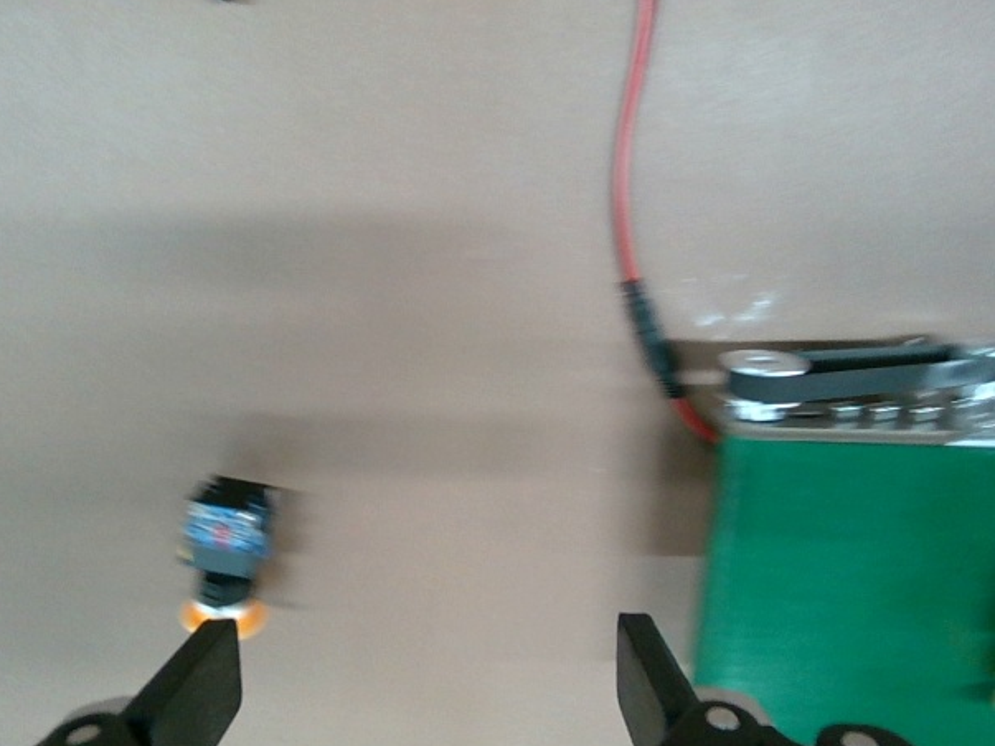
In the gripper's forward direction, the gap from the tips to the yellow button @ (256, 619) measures 17.6 cm.
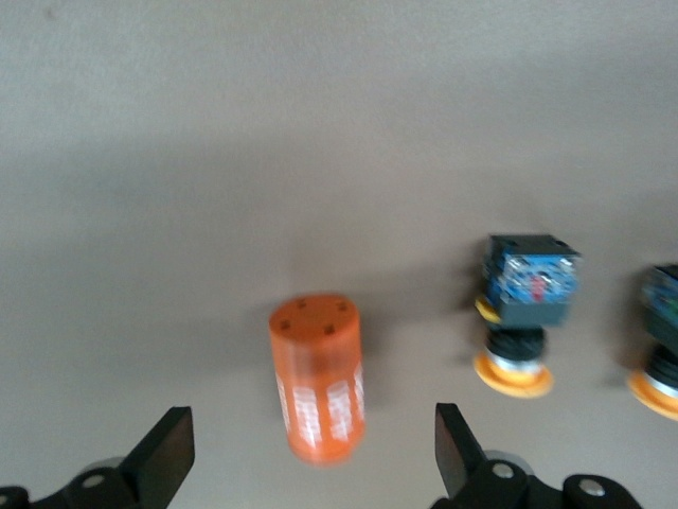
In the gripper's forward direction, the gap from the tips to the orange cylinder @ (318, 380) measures 3.1 cm.
